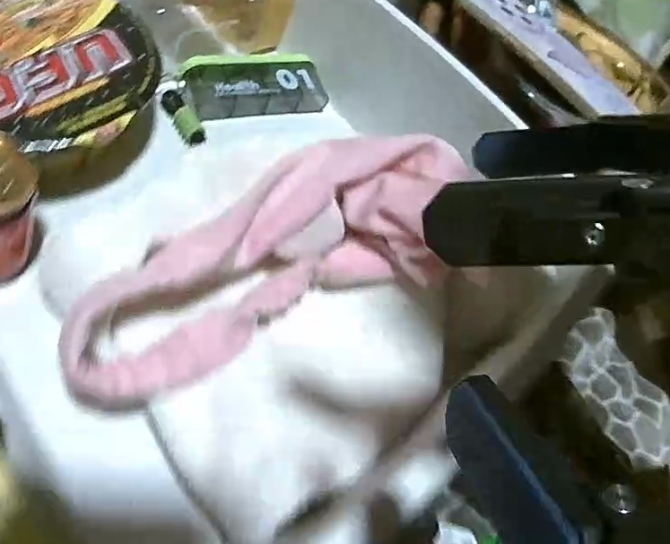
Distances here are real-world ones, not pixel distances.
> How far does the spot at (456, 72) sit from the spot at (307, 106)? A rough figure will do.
12 cm or so.
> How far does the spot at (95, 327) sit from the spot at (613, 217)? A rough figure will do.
20 cm or so.
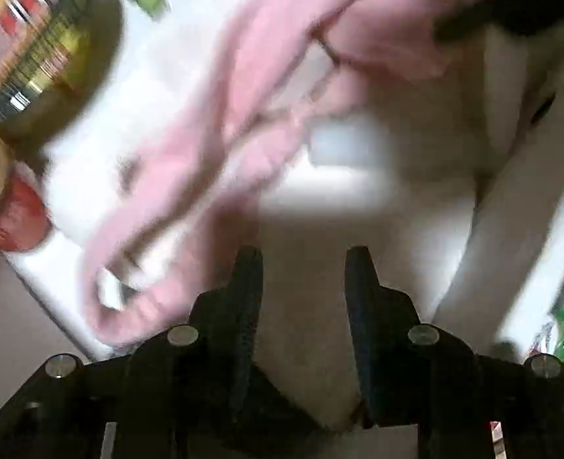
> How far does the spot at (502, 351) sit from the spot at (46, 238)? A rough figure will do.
21 cm or so.
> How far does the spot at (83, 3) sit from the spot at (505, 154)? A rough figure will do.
23 cm or so.
